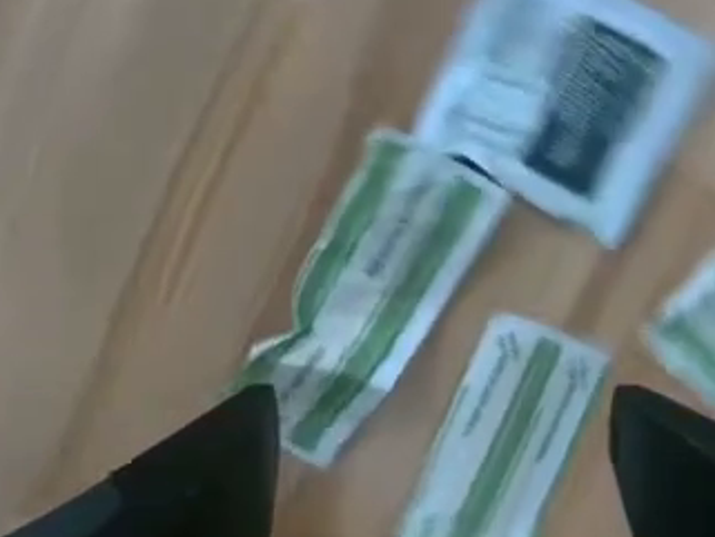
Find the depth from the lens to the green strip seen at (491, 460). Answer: 17.7 cm
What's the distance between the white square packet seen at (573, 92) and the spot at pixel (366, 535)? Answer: 11.9 cm
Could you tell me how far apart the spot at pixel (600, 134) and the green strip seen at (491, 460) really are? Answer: 8.3 cm
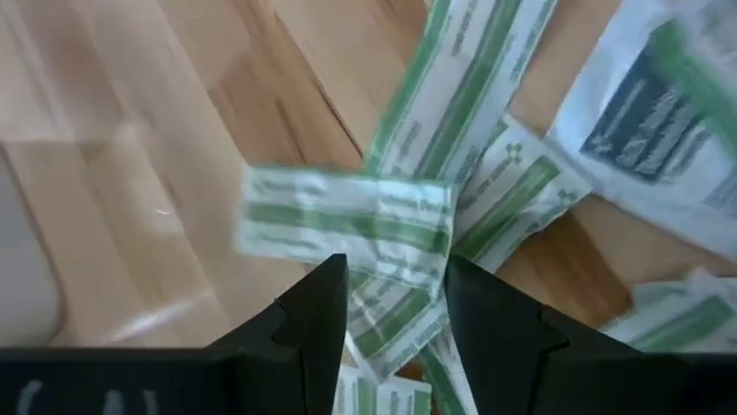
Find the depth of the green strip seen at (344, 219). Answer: 12.9 cm
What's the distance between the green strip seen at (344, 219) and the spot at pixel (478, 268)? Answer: 5.2 cm
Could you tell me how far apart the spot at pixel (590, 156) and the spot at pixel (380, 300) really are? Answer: 7.5 cm
